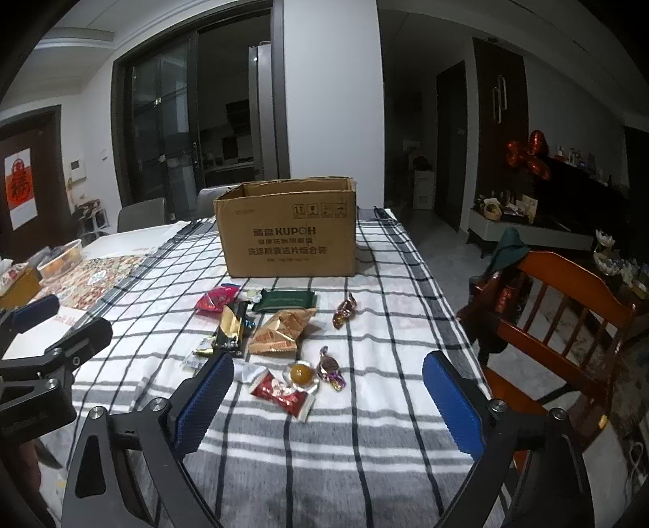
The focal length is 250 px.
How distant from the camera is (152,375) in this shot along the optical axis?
0.243m

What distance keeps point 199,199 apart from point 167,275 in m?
0.548

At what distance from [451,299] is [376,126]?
1209mm

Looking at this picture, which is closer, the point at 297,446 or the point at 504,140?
the point at 297,446

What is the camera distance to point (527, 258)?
1.280ft

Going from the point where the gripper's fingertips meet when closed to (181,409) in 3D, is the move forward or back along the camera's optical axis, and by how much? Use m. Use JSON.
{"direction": "back", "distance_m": 0.067}

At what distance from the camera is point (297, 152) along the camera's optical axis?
4.597ft

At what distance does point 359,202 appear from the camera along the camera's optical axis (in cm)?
155.4

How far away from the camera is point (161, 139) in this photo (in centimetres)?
140.2

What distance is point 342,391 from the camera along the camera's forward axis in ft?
0.775

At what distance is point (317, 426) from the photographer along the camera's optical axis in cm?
20.2

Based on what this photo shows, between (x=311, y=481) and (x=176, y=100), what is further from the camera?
(x=176, y=100)

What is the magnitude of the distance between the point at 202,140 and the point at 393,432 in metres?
4.262

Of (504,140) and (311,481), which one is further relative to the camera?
(504,140)

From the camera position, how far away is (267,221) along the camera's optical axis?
380 mm

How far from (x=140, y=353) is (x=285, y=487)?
273 mm

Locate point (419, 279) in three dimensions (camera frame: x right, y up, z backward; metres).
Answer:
(0.158, 0.001, -0.416)

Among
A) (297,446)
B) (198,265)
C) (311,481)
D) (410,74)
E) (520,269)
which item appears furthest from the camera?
(410,74)

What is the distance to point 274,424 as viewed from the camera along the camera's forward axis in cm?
20.4

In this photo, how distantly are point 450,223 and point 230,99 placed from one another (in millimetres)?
3552

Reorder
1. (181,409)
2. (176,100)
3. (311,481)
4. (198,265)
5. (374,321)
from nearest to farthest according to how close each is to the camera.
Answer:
(181,409)
(311,481)
(374,321)
(198,265)
(176,100)

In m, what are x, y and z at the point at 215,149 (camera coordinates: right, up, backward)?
(-1.769, 2.041, -3.259)

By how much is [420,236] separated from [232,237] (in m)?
2.421

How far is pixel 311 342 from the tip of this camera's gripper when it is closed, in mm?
179

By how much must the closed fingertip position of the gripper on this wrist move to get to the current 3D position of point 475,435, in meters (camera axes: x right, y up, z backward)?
(0.044, -0.011, 0.073)

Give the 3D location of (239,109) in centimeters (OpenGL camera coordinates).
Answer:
(-129.4, 249.6, -287.3)

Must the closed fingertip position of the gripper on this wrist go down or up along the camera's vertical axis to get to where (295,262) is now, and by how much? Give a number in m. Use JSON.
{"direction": "up", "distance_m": 0.066}
